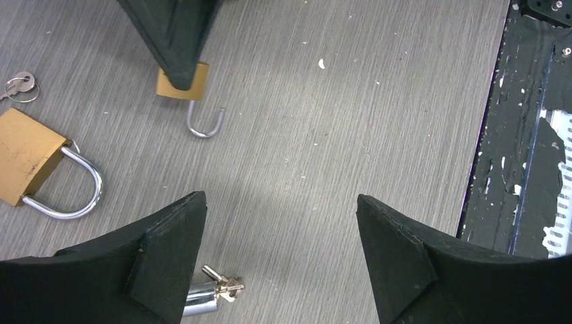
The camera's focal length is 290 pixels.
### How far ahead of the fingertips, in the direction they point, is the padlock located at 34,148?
79 millimeters

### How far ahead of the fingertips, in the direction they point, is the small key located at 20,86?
132 millimeters

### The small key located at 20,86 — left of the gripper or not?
Yes

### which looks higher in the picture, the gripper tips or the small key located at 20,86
The small key located at 20,86

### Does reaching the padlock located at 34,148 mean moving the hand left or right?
Left

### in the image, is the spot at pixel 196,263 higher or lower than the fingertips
Lower

